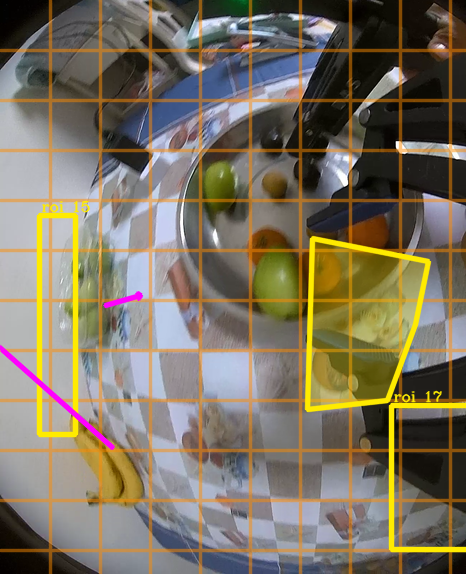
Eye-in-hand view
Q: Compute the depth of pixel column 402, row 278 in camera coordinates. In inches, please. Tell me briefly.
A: Looks like 6.2 inches.
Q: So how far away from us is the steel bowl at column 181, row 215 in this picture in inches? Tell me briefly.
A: Looks like 8.3 inches.
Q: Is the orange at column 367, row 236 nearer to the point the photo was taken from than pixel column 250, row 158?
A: yes
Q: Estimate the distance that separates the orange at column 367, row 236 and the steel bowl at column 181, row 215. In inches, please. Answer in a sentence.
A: The distance is about 6.9 inches.
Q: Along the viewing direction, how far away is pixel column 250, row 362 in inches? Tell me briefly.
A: 7.9 inches.
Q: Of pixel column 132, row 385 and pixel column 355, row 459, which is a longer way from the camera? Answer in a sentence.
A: My answer is pixel column 132, row 385.
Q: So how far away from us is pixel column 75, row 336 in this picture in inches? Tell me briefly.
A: 10.4 inches.
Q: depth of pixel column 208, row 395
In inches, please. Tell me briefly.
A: Roughly 8.4 inches from the viewpoint.
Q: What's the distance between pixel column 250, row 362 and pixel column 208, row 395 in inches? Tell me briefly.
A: About 2.6 inches.
